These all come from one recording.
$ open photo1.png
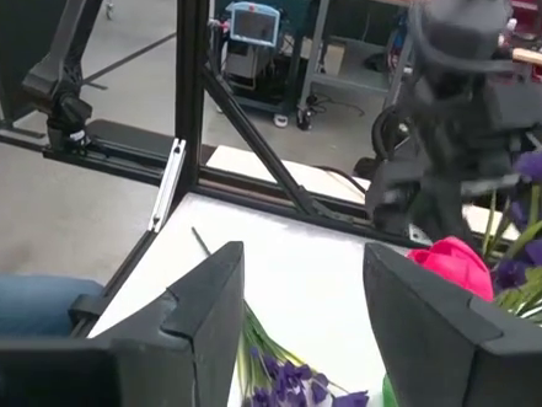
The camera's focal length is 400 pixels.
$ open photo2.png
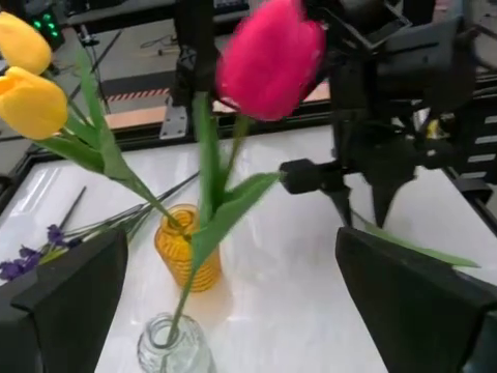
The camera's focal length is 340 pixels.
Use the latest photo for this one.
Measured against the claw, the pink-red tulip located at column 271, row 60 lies right.
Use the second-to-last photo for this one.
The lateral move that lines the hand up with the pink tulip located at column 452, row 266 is 7.2 centimeters right.
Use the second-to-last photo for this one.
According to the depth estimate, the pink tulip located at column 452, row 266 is 17.8 centimeters from the camera.
